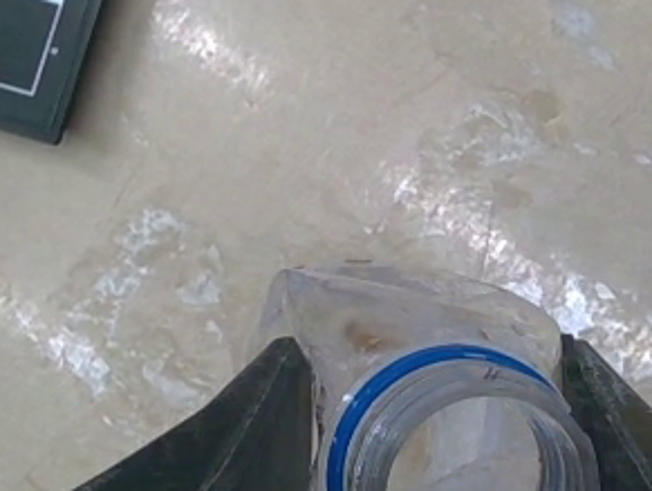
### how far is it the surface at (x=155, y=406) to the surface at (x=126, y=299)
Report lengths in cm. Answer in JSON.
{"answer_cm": 4.3}

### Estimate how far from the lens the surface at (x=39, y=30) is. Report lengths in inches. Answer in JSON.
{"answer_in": 13.6}

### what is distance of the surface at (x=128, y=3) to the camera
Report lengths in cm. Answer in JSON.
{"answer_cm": 36.3}

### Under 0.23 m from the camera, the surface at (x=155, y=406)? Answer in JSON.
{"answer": false}

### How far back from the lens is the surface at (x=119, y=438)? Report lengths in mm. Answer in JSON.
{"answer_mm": 351}

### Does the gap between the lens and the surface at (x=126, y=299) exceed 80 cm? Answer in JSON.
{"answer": false}

